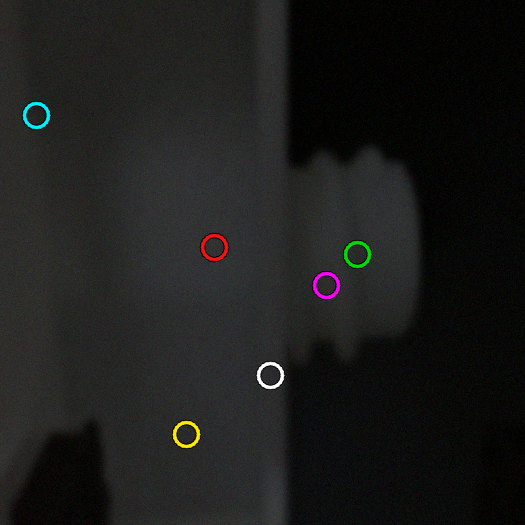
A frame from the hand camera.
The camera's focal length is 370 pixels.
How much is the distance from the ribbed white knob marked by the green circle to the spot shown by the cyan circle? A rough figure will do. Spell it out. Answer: three inches
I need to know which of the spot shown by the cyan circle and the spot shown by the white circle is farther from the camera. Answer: the spot shown by the cyan circle
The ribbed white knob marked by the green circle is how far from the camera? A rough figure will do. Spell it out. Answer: three inches
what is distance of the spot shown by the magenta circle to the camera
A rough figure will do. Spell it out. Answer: three inches
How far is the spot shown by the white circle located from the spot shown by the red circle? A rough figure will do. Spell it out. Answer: two inches
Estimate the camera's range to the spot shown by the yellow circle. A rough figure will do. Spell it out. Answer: five inches
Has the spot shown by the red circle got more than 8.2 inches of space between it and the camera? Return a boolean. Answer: false
